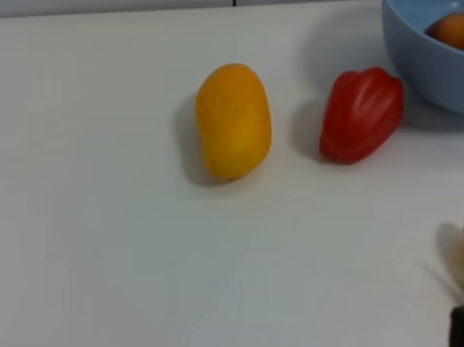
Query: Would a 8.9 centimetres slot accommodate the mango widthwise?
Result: Yes.
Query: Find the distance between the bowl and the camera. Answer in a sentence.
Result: The bowl lies at roughly 41 centimetres from the camera.
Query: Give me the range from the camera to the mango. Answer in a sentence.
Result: The range from the camera to the mango is 40 centimetres.
